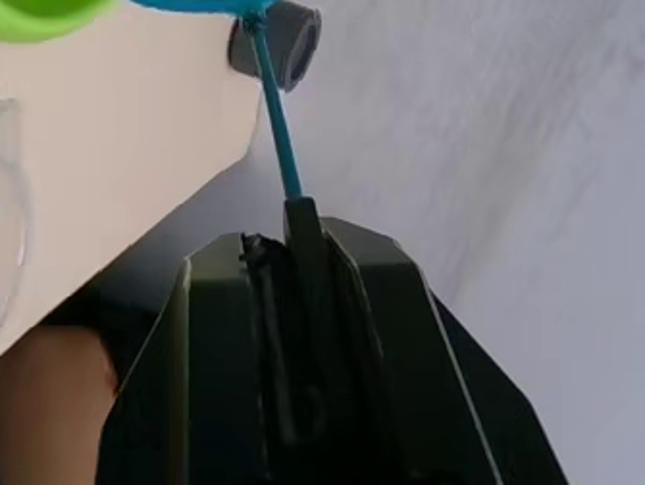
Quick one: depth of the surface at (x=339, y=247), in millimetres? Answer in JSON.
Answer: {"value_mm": 81}
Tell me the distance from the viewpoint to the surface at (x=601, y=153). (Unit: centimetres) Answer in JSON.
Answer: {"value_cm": 63.0}
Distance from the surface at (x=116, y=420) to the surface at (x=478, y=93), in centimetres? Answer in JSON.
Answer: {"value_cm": 60.9}
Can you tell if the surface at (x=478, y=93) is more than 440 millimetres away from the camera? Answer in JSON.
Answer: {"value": true}
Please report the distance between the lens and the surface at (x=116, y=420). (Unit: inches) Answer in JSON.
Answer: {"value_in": 2.5}
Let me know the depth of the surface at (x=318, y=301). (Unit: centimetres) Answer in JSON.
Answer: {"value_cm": 7.6}
